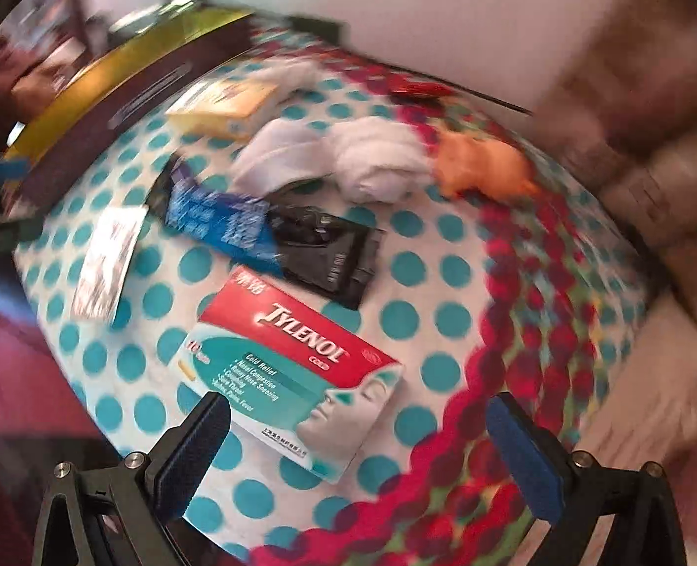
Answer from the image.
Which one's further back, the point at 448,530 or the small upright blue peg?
This photo doesn't show any small upright blue peg.

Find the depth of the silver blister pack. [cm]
Maybe 16.5 cm.

